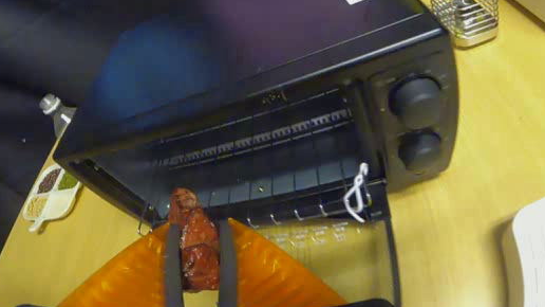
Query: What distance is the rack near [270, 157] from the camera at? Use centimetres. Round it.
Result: 39 cm
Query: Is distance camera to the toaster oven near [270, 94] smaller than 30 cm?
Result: Yes
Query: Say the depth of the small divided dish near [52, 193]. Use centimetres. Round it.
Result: 53 cm
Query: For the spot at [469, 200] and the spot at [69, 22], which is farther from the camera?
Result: The spot at [69, 22]
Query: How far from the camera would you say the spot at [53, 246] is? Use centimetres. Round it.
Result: 46 cm
